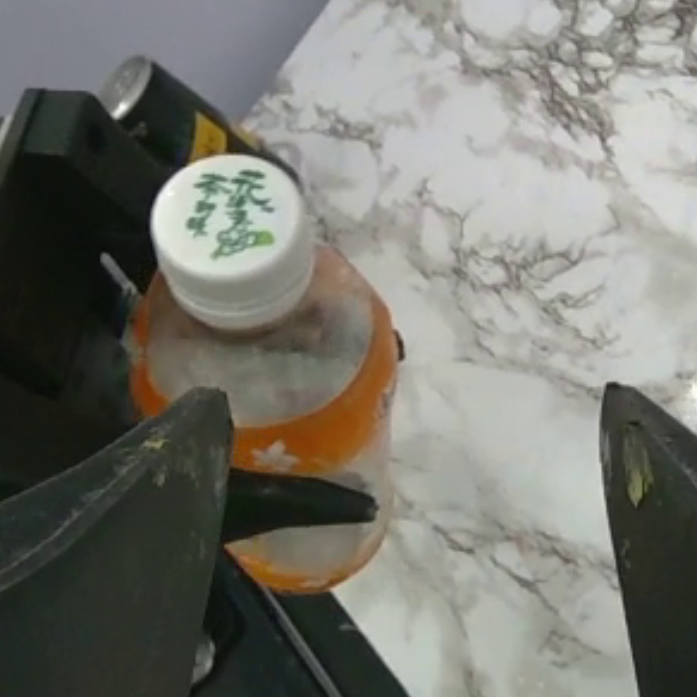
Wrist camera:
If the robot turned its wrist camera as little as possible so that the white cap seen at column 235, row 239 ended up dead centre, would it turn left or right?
Left.
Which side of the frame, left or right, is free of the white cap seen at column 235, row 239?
Right.
